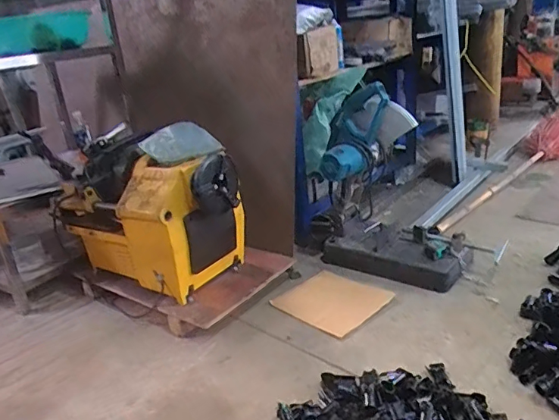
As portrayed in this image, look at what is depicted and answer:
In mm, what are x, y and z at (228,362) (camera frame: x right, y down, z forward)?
(-133, 395, 1263)

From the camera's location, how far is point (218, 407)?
3.677 feet

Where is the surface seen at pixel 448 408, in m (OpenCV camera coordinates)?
(0.341, 0.401, 0.983)

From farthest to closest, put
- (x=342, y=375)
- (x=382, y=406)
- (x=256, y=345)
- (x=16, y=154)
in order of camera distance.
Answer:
1. (x=16, y=154)
2. (x=256, y=345)
3. (x=342, y=375)
4. (x=382, y=406)

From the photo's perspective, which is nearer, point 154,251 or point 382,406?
point 382,406

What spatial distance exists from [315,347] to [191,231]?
465 mm

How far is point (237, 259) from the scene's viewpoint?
1536 millimetres

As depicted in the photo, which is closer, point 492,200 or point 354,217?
point 354,217

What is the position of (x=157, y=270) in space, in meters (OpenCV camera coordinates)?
(-0.370, 0.182, 1.468)

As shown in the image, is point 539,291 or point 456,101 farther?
point 456,101

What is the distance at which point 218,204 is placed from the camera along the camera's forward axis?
54.80 inches

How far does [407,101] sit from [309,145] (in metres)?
1.178

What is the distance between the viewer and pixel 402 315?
136.4 centimetres

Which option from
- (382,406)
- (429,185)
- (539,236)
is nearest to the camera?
(382,406)

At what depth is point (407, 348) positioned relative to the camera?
123.9cm

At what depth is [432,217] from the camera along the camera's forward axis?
1.968 m

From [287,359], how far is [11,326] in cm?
92.1

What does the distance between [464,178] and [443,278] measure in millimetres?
900

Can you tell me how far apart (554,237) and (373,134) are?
770 mm

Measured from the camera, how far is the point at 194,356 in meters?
1.298

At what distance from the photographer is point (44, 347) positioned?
1.386 m

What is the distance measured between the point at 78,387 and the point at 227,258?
1.744 ft

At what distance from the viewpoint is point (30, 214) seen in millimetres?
2125
